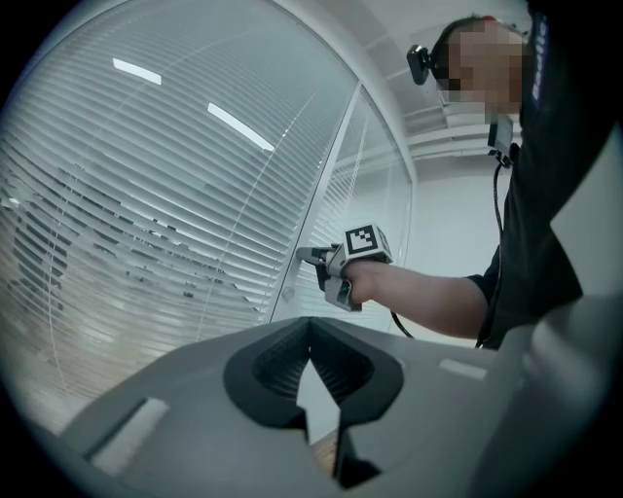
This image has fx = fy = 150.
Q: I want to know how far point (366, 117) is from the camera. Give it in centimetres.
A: 57.0 centimetres
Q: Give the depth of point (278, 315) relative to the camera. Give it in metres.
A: 0.349 metres
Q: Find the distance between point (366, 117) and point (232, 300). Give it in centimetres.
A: 94.2 centimetres
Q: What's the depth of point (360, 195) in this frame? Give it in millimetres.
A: 551 millimetres
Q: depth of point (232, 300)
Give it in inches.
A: 11.4 inches
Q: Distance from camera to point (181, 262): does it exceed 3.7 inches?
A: yes
